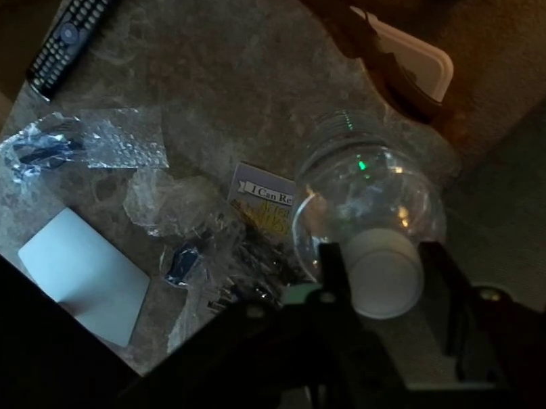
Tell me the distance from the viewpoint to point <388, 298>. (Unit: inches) 6.4 inches.
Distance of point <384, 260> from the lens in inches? 6.4 inches.
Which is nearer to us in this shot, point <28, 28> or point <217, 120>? Point <217, 120>.
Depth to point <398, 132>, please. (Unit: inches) 22.9 inches.
